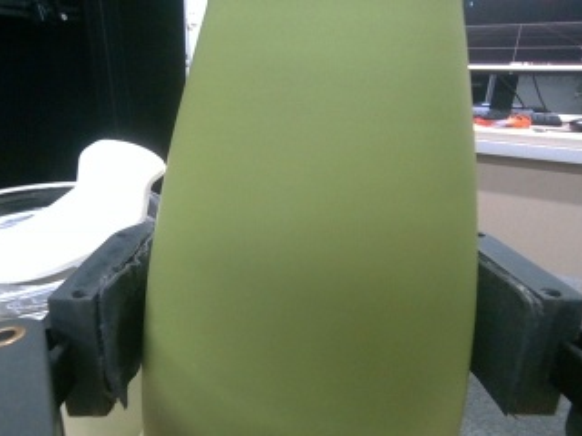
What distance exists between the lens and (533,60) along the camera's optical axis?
4.811 ft

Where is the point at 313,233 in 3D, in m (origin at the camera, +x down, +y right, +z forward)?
(0.002, 0.003, 0.062)

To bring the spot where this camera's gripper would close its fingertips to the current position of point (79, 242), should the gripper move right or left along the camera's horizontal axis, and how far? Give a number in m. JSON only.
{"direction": "left", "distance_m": 0.070}

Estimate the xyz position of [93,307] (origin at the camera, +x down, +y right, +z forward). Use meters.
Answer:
(0.015, -0.033, 0.063)

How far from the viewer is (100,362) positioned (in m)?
0.07

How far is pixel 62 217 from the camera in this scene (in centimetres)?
14.4

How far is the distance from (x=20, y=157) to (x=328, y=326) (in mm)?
1276

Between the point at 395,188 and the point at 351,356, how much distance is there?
2.8 cm

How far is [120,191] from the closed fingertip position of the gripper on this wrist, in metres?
0.07

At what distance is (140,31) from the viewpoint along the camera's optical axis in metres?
1.17

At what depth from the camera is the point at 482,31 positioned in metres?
1.49

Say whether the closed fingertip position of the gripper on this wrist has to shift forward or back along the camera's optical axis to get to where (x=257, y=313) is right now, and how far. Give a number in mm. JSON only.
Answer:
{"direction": "back", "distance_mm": 49}

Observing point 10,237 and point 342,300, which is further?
point 10,237

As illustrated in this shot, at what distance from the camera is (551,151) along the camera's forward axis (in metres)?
1.14

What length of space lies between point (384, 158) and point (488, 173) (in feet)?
4.39

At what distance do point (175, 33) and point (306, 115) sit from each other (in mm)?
1277

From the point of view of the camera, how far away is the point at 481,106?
166.2 centimetres

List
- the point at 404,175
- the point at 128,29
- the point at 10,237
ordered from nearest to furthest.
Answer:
the point at 404,175 < the point at 10,237 < the point at 128,29

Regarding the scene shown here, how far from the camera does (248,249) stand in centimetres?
6.3

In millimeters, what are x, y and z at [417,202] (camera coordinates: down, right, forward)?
(-2, 19, 63)

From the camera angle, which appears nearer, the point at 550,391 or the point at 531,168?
the point at 550,391

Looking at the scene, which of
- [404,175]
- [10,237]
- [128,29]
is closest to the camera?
[404,175]

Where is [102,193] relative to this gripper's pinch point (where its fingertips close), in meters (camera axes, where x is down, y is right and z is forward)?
(-0.016, -0.072, 0.034)

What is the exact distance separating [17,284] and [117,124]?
50.18 inches

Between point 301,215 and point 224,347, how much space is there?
0.084ft

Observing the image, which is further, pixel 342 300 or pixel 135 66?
pixel 135 66

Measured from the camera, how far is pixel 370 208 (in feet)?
0.20
